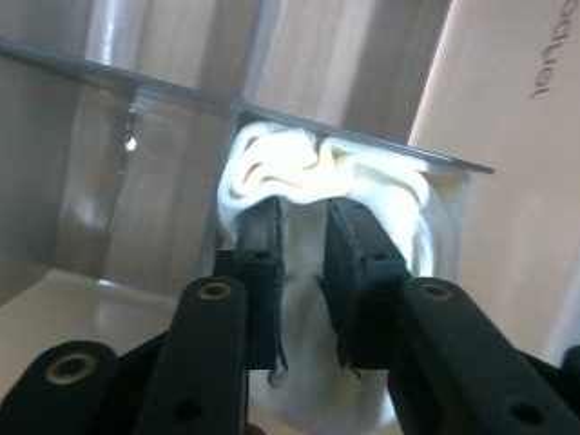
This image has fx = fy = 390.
Distance from camera: which is greater, the spot at (x=200, y=209) or the spot at (x=35, y=178)? Reply in plain English.
=> It would be the spot at (x=200, y=209).
Distance from camera: which is greater, the spot at (x=167, y=156) or the spot at (x=11, y=100)? Reply in plain English.
=> It would be the spot at (x=167, y=156).
Find the distance between the spot at (x=153, y=216) and the camera. Answer in inches. Reply in plain English.
=> Looks like 5.4 inches.
What's the camera depth reading for the spot at (x=35, y=247) in inches? Reply in plain English.
=> 5.0 inches.
What's the spatial distance between the spot at (x=35, y=247) and the spot at (x=11, y=100) in inches? Reply in plain English.
=> 2.1 inches
Under 10 inches from the camera, the spot at (x=51, y=178)?
=> Yes.
